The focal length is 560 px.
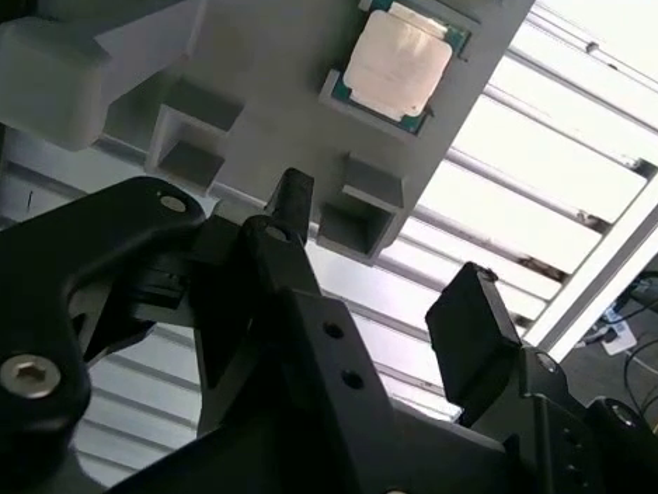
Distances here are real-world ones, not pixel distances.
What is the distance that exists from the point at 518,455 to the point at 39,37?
0.154 meters

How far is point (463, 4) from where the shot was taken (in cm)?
26.1

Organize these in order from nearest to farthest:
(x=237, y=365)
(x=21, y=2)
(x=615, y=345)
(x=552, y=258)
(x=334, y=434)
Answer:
1. (x=334, y=434)
2. (x=237, y=365)
3. (x=21, y=2)
4. (x=552, y=258)
5. (x=615, y=345)

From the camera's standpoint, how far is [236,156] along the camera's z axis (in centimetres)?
30.9

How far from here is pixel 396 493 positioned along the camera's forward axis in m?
0.063

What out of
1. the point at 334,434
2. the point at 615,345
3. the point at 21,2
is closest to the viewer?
the point at 334,434

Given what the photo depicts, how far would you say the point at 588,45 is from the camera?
10.80 inches

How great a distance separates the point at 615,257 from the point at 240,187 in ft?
0.744

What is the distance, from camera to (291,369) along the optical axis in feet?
0.266

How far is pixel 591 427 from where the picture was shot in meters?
0.105

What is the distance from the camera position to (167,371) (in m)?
0.401

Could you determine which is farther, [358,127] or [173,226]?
[358,127]

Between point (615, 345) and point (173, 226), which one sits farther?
point (615, 345)

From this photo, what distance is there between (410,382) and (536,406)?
1.010ft

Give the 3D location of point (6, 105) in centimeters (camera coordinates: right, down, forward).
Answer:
(-9.0, -3.9, 15.8)

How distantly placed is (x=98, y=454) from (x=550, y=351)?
36.5 centimetres

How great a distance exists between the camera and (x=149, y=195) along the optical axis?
0.105 metres

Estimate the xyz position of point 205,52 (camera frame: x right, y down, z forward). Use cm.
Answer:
(-6.1, -9.7, 28.3)

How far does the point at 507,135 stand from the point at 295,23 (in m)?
0.125

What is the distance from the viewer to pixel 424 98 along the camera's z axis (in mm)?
271

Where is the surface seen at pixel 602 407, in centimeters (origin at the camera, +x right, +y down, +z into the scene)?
(5.4, 3.2, 10.7)

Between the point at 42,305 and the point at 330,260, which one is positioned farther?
the point at 330,260

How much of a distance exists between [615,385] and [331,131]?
1.415 m
